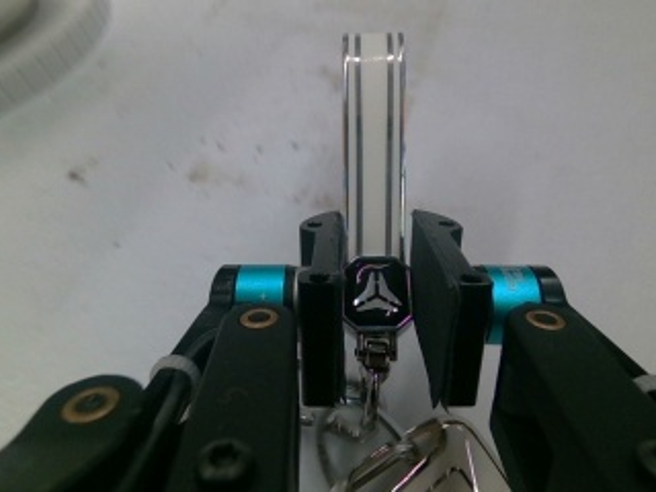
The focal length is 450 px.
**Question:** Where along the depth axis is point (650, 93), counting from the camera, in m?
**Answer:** 0.177 m.

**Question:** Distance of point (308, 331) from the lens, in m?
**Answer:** 0.083 m.

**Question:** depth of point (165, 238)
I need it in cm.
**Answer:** 15.7 cm.

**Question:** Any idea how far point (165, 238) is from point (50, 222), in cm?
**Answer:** 4.7 cm.

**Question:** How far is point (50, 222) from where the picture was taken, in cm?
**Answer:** 16.6 cm.

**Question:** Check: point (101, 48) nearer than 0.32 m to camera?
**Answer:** Yep.

